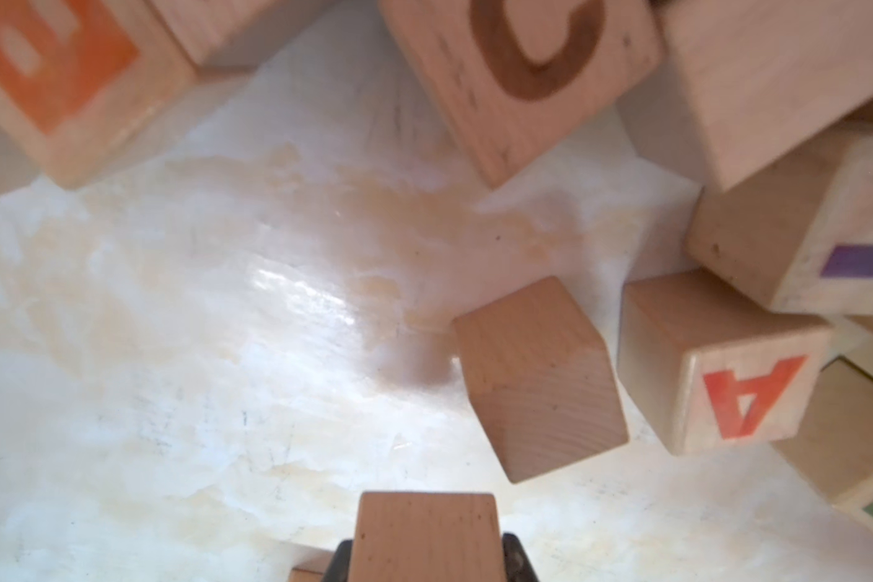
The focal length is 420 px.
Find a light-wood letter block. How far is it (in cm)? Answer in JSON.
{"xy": [540, 381], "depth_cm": 8.5}
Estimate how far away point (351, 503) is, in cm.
14.7
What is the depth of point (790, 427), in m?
0.092
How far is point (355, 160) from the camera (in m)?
0.091
